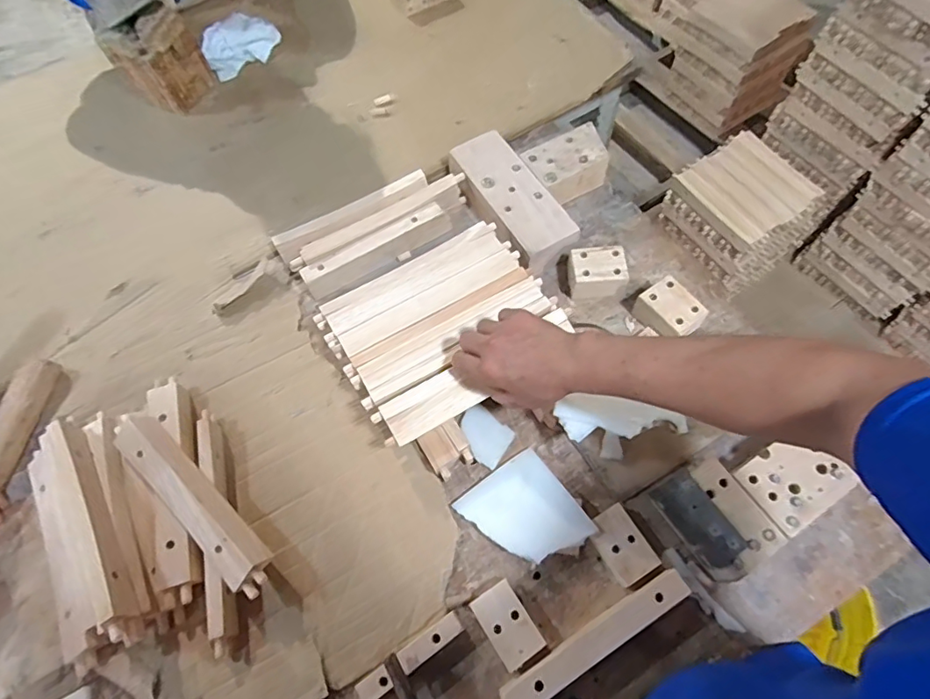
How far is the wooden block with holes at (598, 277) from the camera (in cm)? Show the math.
Endpoints: (567, 273), (629, 274)
Real size ≈ 8.7 cm
Size in pixels = √((629 - 567)² + (274 - 273)²) = 62 px
Focal length ≈ 520 px
Distance from the camera = focal length × real size / size in pixels = 520 × 8.7 / 62 = 73.0 cm
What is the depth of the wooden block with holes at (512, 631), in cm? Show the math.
Endpoints: (484, 591), (529, 660)
Real size ≈ 9.0 cm
Size in pixels = √((529 - 484)² + (660 - 591)²) = 82 px
Distance from the camera = focal length × real size / size in pixels = 520 × 9.0 / 82 = 57.1 cm
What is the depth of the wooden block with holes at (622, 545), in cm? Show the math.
Endpoints: (598, 515), (644, 578)
Real size ≈ 8.9 cm
Size in pixels = √((644 - 598)² + (578 - 515)²) = 78 px
Distance from the camera = focal length × real size / size in pixels = 520 × 8.9 / 78 = 59.3 cm
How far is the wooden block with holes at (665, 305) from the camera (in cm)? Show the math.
Endpoints: (646, 289), (692, 332)
Real size ≈ 8.6 cm
Size in pixels = √((692 - 646)² + (332 - 289)²) = 63 px
Distance from the camera = focal length × real size / size in pixels = 520 × 8.6 / 63 = 71.0 cm
